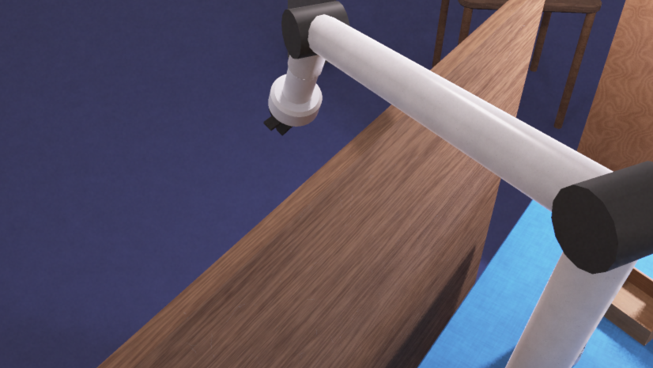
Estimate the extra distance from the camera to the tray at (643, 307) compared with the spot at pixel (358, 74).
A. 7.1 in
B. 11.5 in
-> B. 11.5 in
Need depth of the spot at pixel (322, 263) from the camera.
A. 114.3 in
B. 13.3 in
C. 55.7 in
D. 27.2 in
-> D. 27.2 in
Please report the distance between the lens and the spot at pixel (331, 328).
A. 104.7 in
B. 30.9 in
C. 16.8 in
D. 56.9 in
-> B. 30.9 in
